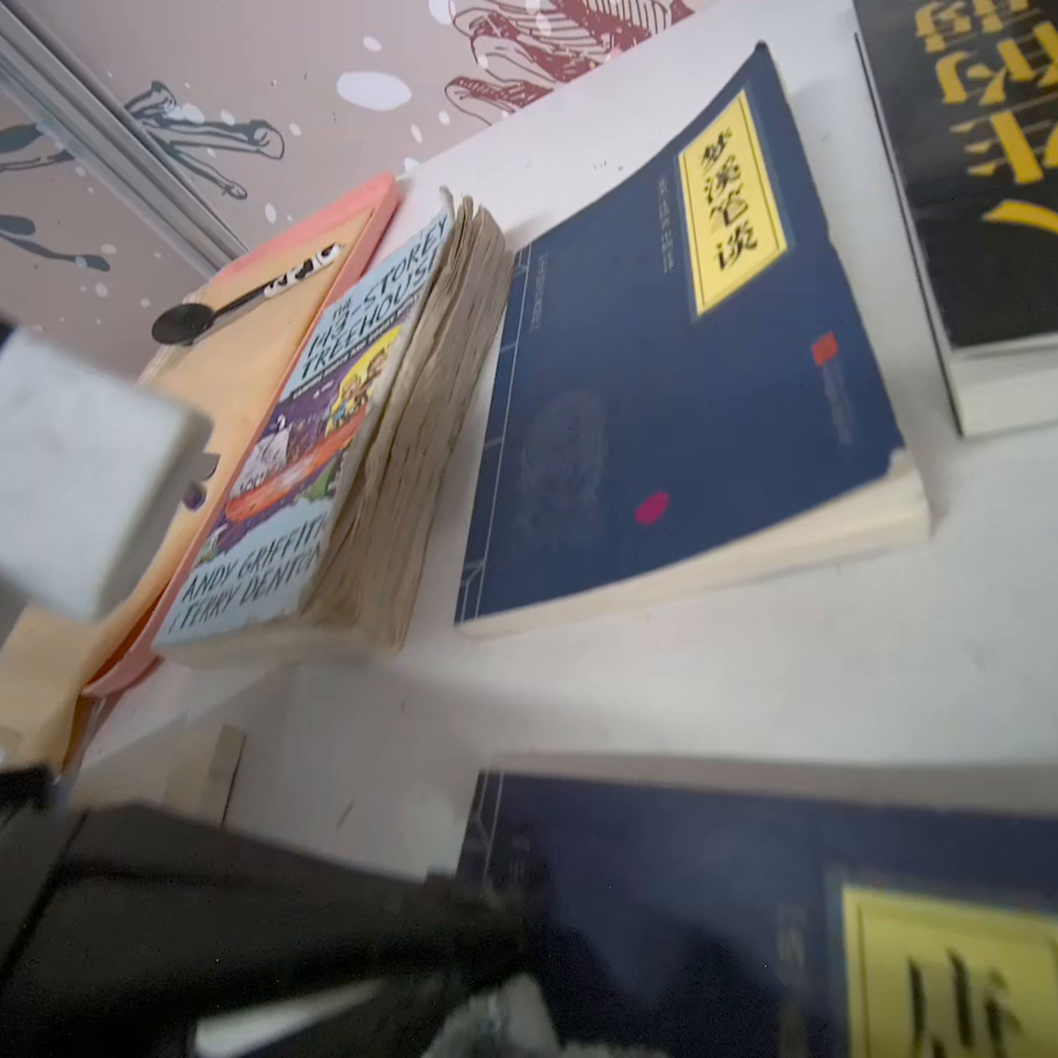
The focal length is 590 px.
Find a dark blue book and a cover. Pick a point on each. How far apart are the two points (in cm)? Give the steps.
Dark blue book: pixel (747, 927), depth ≈ 8.9 cm
Cover: pixel (264, 541), depth ≈ 19.1 cm
Gap in the image plane ≈ 13.2 cm
Depth gap = 19.1 − 8.9 = 10.2 cm
Distance = √(gap in the image plane² + depth gap²) = √(13.2² + 10.2²) = 16.7 cm
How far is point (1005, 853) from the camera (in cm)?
7.6
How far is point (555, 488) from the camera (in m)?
0.157
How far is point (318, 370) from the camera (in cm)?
23.8
